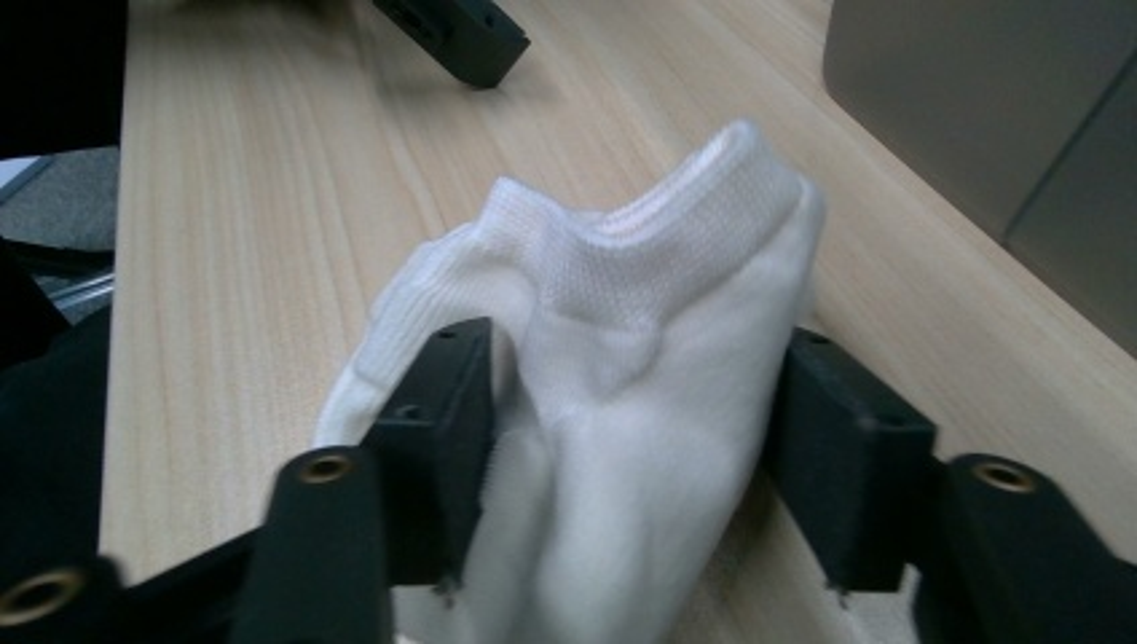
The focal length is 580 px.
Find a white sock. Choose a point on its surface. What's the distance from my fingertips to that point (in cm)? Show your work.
Where the fingertips would meet: pixel (613, 366), depth ≈ 11.2 cm
White sock: pixel (642, 299), depth ≈ 8.9 cm
Forward = object depth − fingertip depth = 8.9 − 11.2 = -2.3 cm
Right of the fingertips ≈ 0.3 cm
Down from the fingertips ≈ -1.2 cm
Straight-line distance = √(forward² + right² + down²) = √((-2.3)² + 0.3² + (-1.2)²) = 2.6 cm
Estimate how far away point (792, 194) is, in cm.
9.4
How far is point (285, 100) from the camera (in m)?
0.19
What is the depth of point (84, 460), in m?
0.19
